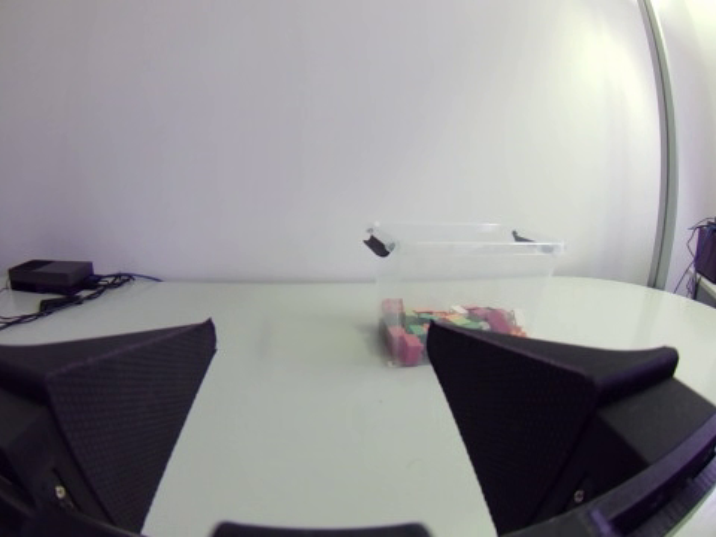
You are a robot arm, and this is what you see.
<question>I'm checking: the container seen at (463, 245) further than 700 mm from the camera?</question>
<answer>No</answer>
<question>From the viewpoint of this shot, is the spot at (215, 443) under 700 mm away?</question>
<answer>Yes</answer>
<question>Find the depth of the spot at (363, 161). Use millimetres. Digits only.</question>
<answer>761</answer>
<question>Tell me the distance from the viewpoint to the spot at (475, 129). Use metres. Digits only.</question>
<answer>0.787</answer>
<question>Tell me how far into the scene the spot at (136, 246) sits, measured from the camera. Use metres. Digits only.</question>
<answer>0.712</answer>
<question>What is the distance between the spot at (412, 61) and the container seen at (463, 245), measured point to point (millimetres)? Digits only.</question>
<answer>570</answer>
